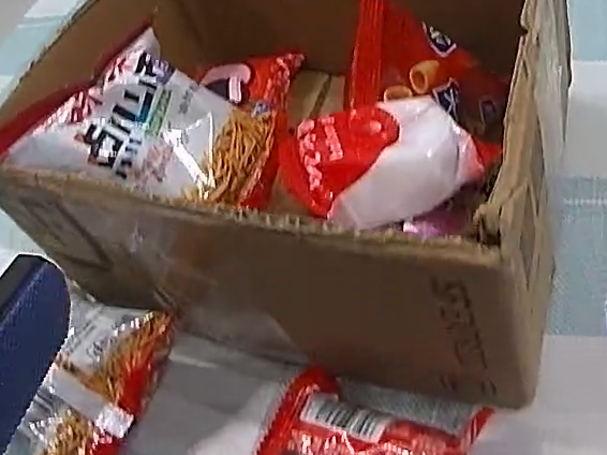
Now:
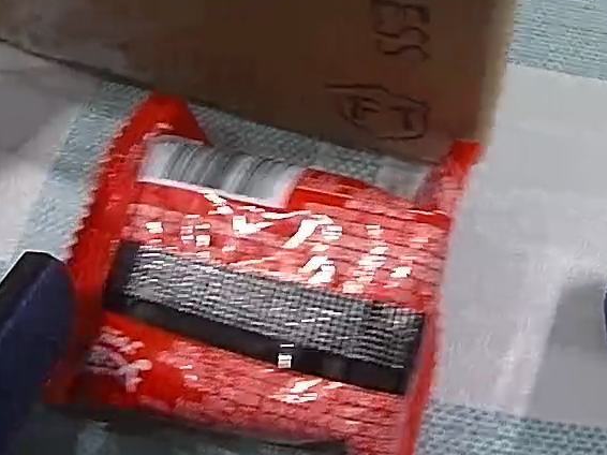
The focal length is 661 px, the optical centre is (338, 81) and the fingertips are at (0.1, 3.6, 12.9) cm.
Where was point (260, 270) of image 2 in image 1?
out of view
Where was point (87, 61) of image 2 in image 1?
[279, 358]
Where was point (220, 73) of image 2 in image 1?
[357, 363]
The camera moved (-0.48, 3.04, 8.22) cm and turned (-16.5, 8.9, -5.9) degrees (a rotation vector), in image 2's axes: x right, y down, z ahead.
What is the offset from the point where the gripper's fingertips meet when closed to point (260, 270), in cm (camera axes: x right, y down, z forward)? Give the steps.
Match in image 1: out of view, so can't triangulate
Depth by eye ≈ 9.6 cm
Right of the camera = (x - centre x) · depth / focal length = (260 - 338) · 9.6 / 661 = -1.1 cm
Down from the camera = (y - centre y) · depth / focal length = (270 - 81) · 9.6 / 661 = 2.7 cm
Offset = (right, down, depth) - fingertips = (-1.1, 2.7, 9.6) - (0.1, 3.6, 12.9) = (-1.2, -0.9, -3.3) cm
Is that point where the fingertips would close? maybe
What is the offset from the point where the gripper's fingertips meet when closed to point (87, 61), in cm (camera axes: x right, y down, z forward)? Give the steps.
Match in image 1: (279, 358)
Lens distortion: too large to triangulate
Depth by eye ≈ 13.3 cm
Right of the camera ≈ -5.3 cm
Down from the camera ≈ -0.4 cm
Offset = (right, down, depth) - fingertips = (-5.3, -0.4, 13.3) - (0.1, 3.6, 12.9) = (-5.4, -4.0, 0.4) cm
Is that point where the fingertips would close? no
